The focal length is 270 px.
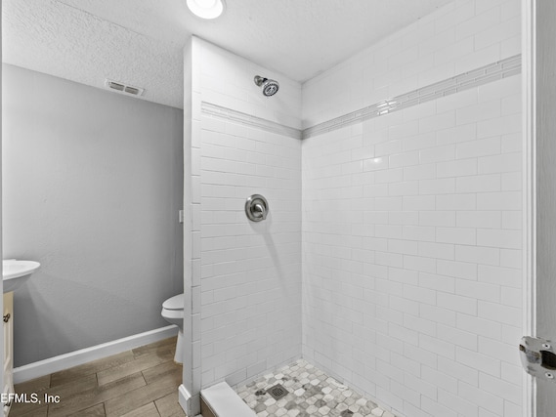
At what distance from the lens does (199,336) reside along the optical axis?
160 cm

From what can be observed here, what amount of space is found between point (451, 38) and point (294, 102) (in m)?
1.06

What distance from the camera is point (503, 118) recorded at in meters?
1.24

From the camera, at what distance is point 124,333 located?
7.42 ft

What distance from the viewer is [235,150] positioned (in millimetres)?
1792

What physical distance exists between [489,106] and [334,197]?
95 cm

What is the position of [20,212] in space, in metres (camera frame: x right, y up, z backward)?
(-1.82, -0.03, -1.81)

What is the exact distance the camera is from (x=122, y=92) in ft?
7.36

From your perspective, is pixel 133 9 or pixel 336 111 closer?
pixel 133 9

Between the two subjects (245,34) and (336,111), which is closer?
(245,34)

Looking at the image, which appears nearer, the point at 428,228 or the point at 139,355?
the point at 428,228

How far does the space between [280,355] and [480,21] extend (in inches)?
90.7

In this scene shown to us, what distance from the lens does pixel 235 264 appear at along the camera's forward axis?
1768 mm

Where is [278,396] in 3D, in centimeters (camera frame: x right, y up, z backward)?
(0, -118, -169)

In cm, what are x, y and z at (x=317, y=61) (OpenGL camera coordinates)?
(27, 104, -191)

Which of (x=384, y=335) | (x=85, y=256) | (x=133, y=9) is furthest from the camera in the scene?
(x=85, y=256)

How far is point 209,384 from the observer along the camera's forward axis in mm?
1632

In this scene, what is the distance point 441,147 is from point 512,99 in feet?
1.05

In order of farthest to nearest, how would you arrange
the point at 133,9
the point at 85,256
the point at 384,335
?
the point at 85,256, the point at 384,335, the point at 133,9

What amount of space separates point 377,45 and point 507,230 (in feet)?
4.20

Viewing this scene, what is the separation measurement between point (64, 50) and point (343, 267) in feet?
7.69

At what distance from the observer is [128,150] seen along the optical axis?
90.9 inches

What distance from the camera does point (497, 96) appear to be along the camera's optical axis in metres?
1.26
